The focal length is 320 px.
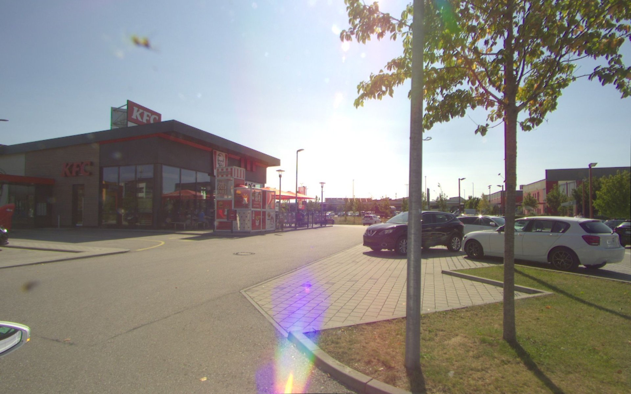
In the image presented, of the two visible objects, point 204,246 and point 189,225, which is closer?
point 204,246

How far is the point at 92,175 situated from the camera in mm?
22337

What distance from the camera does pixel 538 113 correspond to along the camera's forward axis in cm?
370

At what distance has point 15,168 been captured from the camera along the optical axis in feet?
83.3

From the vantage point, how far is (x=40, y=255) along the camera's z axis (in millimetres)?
9870

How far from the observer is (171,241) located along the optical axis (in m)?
14.5

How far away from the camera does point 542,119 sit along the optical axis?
3760 mm

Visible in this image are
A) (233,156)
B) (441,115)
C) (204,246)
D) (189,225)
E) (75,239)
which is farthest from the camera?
(233,156)

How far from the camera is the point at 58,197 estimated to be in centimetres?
2345

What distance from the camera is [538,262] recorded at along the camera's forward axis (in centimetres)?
927

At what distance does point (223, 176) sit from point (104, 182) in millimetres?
9736

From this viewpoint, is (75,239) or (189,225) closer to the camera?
(75,239)

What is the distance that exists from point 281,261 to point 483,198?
74299 mm

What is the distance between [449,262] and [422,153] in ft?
27.2

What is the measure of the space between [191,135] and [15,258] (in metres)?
13.3

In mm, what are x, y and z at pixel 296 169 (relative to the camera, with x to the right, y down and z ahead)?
(-1479, -2500, 24818)

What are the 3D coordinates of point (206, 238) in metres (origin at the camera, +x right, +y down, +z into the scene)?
(-5.52, 1.71, 16.23)

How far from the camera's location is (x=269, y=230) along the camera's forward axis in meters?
20.3

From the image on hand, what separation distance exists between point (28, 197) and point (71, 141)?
16.0 feet

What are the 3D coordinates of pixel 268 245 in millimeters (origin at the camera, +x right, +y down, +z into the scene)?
(-2094, 1771, 14092)

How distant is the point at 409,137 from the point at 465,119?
1843mm

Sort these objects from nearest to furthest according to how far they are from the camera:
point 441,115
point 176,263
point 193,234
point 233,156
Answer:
1. point 441,115
2. point 176,263
3. point 193,234
4. point 233,156

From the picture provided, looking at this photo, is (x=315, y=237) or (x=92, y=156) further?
(x=92, y=156)
